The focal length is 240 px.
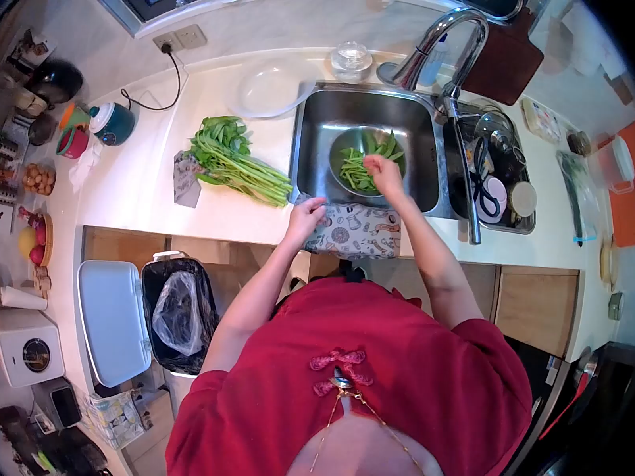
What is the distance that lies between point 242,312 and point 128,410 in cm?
123.5

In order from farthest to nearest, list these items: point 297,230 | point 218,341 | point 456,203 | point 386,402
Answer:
point 456,203 > point 297,230 > point 218,341 > point 386,402

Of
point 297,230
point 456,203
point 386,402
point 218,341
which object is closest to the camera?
point 386,402

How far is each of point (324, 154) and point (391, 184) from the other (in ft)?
1.293

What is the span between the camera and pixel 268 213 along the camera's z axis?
56.6cm

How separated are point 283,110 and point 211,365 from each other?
0.612 m

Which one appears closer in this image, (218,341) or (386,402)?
(386,402)

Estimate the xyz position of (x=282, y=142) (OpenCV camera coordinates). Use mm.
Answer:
(-86, -246, 588)

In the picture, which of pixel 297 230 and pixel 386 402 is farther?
pixel 297 230

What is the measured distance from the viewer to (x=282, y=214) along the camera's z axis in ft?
1.849

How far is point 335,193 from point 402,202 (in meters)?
0.381

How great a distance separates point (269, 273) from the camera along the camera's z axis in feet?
1.368

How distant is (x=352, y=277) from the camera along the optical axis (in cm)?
45.6

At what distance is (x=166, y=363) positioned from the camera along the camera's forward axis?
2.047ft

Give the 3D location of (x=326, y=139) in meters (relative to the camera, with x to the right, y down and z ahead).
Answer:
(0.035, -0.335, 0.779)

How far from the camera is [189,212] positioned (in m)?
0.576

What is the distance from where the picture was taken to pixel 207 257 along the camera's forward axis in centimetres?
142.1

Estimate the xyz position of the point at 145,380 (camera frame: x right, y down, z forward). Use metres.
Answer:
(-1.134, 0.977, 1.128)

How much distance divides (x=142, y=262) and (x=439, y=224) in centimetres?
124.1

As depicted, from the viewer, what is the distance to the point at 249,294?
392 millimetres

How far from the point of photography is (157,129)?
2.036 feet

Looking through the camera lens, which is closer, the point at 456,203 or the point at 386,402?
the point at 386,402

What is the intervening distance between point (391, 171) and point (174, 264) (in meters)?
0.639
